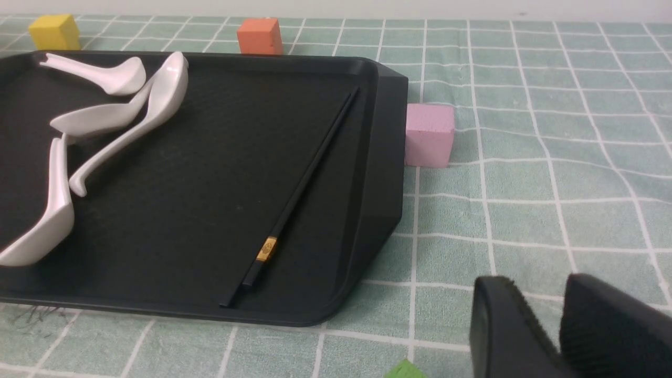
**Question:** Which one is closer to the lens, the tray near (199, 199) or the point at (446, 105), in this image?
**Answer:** the tray near (199, 199)

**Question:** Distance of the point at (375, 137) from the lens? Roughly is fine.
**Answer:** approximately 33 centimeters

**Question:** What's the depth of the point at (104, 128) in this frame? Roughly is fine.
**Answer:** approximately 37 centimeters

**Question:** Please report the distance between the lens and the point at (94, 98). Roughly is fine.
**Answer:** approximately 42 centimeters

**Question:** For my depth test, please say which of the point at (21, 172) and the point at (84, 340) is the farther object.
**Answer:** the point at (21, 172)

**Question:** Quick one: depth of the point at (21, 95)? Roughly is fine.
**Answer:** approximately 43 centimeters

